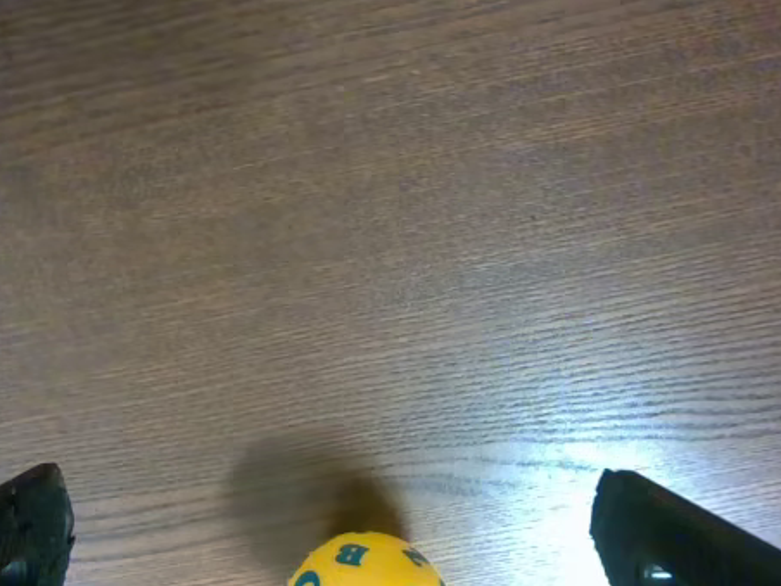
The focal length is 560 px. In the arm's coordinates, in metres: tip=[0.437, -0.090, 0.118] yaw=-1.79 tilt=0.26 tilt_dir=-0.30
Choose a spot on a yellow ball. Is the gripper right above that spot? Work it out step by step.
Yellow ball: at (365, 569)
Spot straight below the gripper: (333, 324)
Offset right in the image ≈ 0.011 m
Offset up in the image ≈ -0.076 m
Image right, in the arm's axes = (cos(yaw), sin(yaw)) = (cos(-1.79), sin(-1.79)) = (-0.217, -0.976)
Image up, in the arm's axes = (-sin(yaw), cos(yaw)) = (0.976, -0.217)
Move = offset right × image right + offset up × image up = 0.011 × (-0.217, -0.976) + (-0.076) × (0.976, -0.217) = (-0.077, 0.006) m
Goal = tip + move = (0.437, -0.090) + (-0.077, 0.006) = (0.360, -0.084) m
Length of the move = √((-0.077)² + 0.006²) = 0.077 m
Lined up (within 0.02 m)? 0.077 ≥ 0.02, so no
